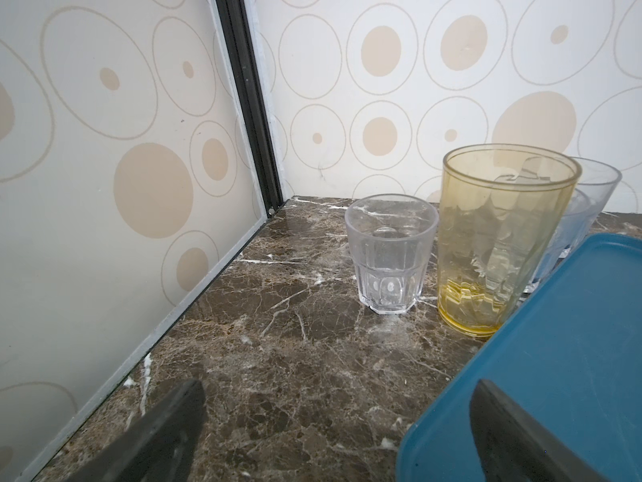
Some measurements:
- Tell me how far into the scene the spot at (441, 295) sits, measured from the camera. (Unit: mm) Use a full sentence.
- The spot at (441, 295) appears at a camera distance of 242 millimetres.
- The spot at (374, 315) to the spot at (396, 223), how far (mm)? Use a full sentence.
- The estimated distance from the spot at (396, 223) to the spot at (374, 315) is 93 millimetres.
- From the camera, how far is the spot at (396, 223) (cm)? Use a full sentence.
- The camera is separated from the spot at (396, 223) by 28.4 centimetres.
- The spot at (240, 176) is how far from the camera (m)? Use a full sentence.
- The z-distance from the camera to the spot at (240, 176) is 0.489 metres.
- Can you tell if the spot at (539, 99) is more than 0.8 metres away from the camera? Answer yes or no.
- No
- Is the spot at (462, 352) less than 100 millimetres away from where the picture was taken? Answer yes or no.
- No
